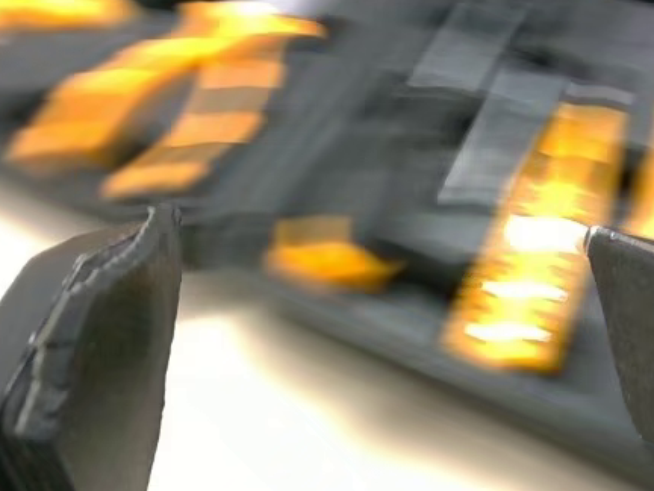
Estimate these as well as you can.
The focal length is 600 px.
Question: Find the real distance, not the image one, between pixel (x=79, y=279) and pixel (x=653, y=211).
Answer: 151 millimeters

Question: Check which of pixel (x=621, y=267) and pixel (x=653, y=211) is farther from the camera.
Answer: pixel (x=653, y=211)

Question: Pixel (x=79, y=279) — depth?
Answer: 68 millimeters

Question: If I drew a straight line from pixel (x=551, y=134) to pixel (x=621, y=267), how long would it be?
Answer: 103 millimeters

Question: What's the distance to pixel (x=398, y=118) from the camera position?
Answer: 189 millimeters

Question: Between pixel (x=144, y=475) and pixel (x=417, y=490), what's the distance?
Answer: 87 millimeters

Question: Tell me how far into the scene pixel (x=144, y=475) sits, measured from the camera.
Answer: 78 millimeters

